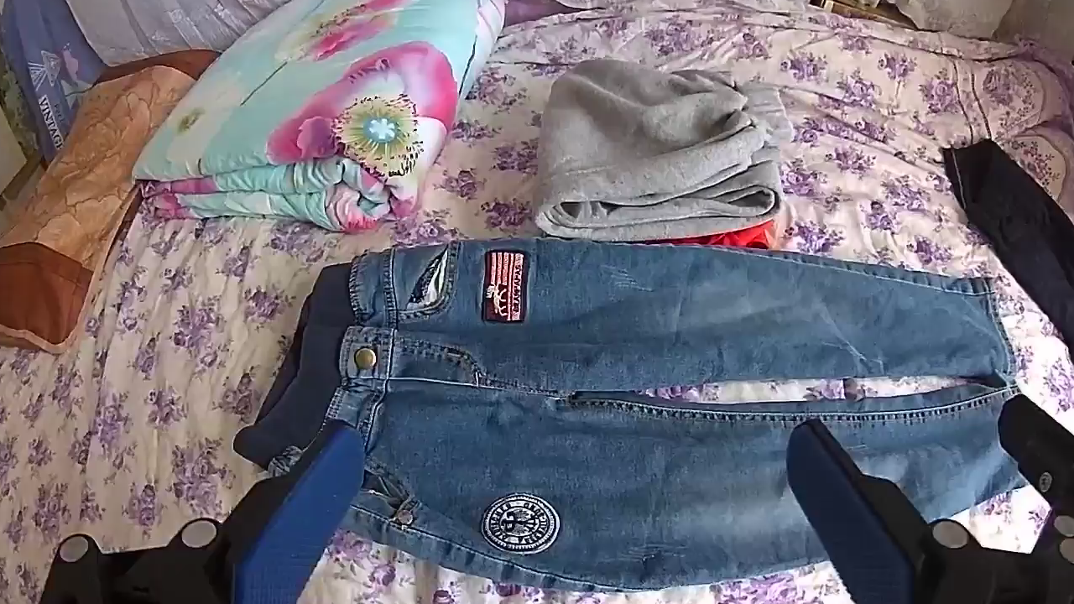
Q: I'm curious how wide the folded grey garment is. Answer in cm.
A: 22.4cm.
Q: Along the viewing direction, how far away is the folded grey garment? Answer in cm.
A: 42.4cm.
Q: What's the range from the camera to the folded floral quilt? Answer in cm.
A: 46.8cm.
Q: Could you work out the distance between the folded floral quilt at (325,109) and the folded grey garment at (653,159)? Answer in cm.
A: 33.4cm.
